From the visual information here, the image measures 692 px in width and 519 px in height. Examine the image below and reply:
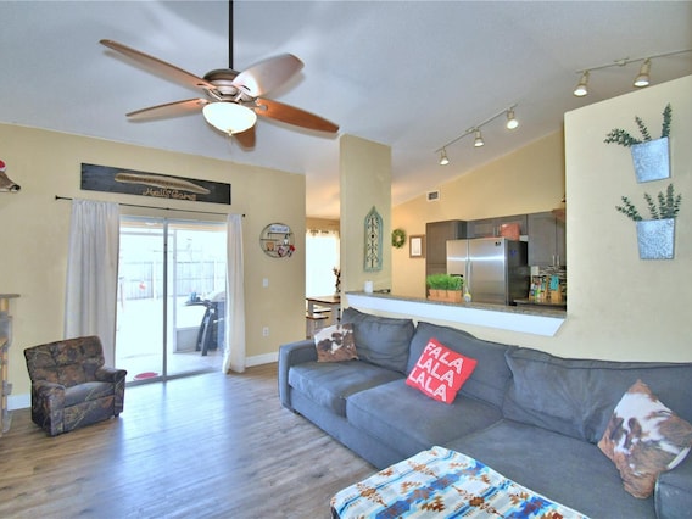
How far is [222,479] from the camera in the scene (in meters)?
2.31

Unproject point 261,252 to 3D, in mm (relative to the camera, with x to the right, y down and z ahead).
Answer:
(-1205, -95, 4923)

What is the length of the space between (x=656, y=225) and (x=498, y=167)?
4012 mm

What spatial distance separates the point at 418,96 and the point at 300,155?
1.80 metres

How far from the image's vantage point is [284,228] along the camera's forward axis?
5.11 meters

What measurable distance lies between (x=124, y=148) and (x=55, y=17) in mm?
1883

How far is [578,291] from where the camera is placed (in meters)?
2.23

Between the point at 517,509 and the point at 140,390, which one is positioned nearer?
the point at 517,509

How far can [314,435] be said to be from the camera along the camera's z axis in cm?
289

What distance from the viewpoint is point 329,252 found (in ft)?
25.4

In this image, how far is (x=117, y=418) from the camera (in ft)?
10.5

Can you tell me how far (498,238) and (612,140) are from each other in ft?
9.77

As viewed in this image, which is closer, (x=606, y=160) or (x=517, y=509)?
(x=517, y=509)

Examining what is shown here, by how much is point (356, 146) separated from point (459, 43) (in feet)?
5.41

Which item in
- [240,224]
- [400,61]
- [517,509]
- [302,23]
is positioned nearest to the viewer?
[517,509]

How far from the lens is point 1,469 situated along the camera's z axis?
241 centimetres

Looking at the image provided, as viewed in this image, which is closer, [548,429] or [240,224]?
[548,429]

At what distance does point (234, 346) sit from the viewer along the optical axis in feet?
14.9

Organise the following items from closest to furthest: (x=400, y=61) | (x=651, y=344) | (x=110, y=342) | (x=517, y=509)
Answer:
1. (x=517, y=509)
2. (x=651, y=344)
3. (x=400, y=61)
4. (x=110, y=342)

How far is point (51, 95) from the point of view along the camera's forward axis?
3035 millimetres

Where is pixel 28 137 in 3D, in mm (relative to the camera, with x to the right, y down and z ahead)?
(-3192, -1232, 3492)

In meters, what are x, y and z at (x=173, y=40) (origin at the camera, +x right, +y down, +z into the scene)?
(-1.22, -1.55, 2.45)

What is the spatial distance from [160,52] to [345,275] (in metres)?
2.67
